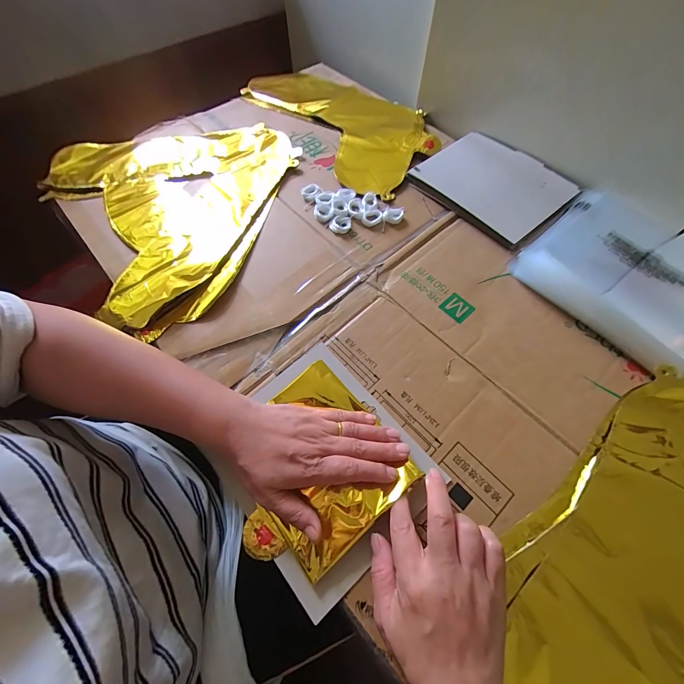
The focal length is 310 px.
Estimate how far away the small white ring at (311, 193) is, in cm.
46.5
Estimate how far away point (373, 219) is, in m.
0.438
